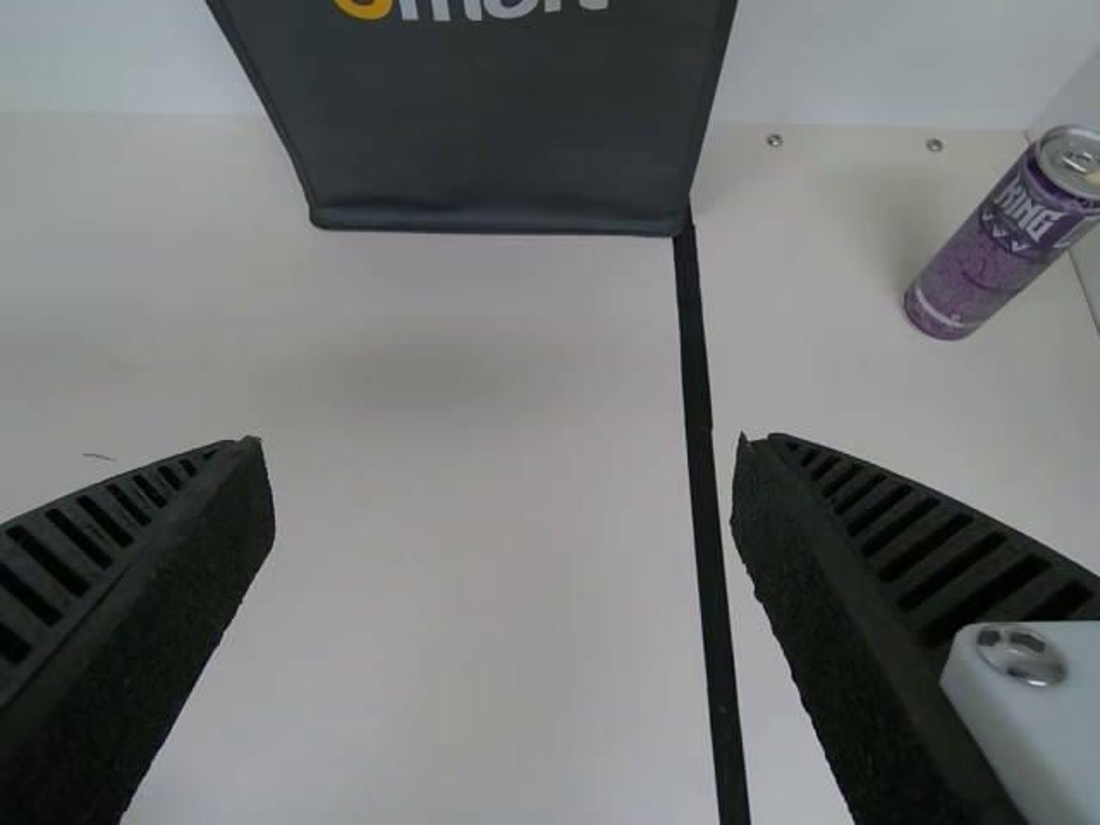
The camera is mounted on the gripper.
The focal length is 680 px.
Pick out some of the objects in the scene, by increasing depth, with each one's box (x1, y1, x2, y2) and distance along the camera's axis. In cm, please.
- purple beverage can: [904, 125, 1100, 340], 37.7 cm
- black tape strip: [674, 213, 749, 825], 42.2 cm
- black fabric bin: [208, 0, 736, 235], 44.1 cm

